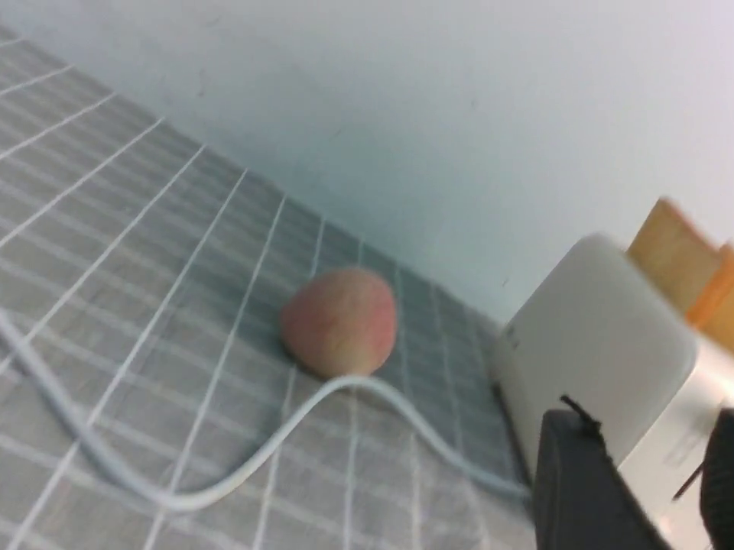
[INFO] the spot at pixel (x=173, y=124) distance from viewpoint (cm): 69.5
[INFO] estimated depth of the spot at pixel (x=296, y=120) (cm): 68.9
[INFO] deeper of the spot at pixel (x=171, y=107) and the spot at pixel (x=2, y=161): spot at pixel (x=171, y=107)
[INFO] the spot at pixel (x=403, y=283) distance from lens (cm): 73.9
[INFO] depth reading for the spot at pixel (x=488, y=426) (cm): 57.9
